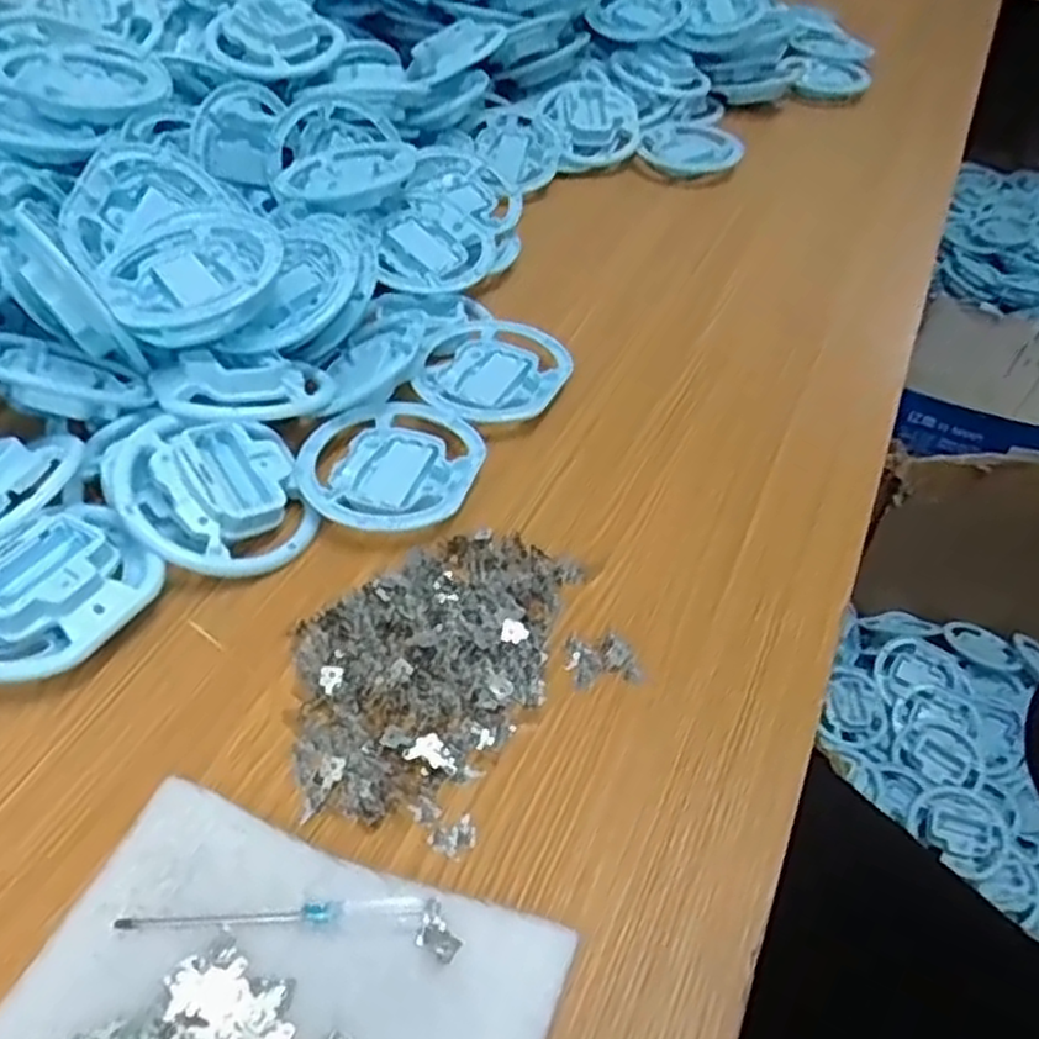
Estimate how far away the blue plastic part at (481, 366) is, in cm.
58.7
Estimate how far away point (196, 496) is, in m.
0.457
